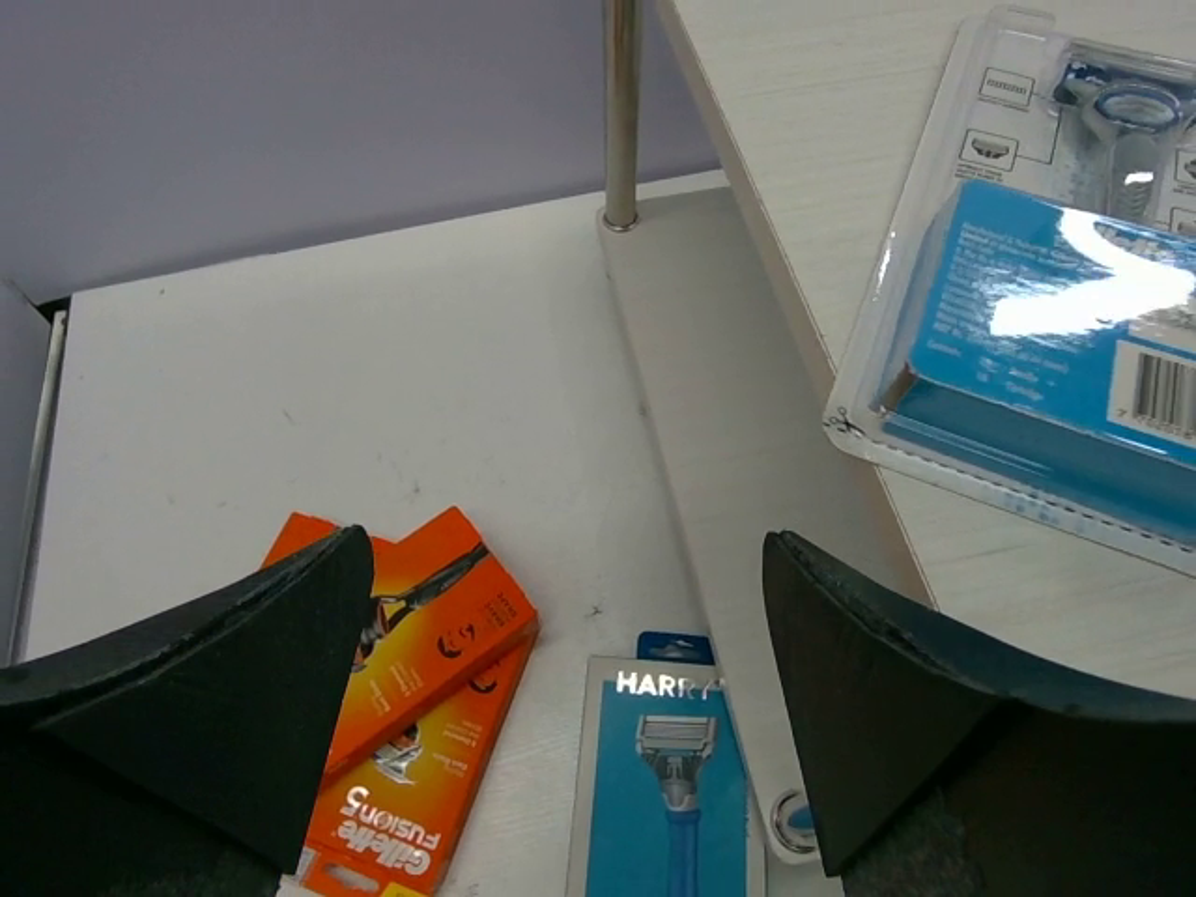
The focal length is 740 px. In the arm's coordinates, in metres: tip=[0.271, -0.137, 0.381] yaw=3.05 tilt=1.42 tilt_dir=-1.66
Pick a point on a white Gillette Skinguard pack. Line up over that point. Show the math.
White Gillette Skinguard pack: pixel (1019, 369)
Where the gripper would land: (596, 771)
Offset right in the image ≈ 0.100 m
Offset up in the image ≈ 0.040 m
Image right, in the arm's axes = (cos(yaw), sin(yaw)) = (cos(3.05), sin(3.05)) = (-0.996, 0.091)
Image up, in the arm's axes = (-sin(yaw), cos(yaw)) = (-0.091, -0.996)
Move = offset right × image right + offset up × image up = 0.100 × (-0.996, 0.091) + 0.040 × (-0.091, -0.996) = (-0.103, -0.031) m
Goal = tip + move = (0.271, -0.137) + (-0.103, -0.031) = (0.168, -0.168) m
Distance to move = √((-0.103)² + (-0.031)²) = 0.108 m
Lined up before the move (within 0.02 m)? 0.108 ≥ 0.02, so no
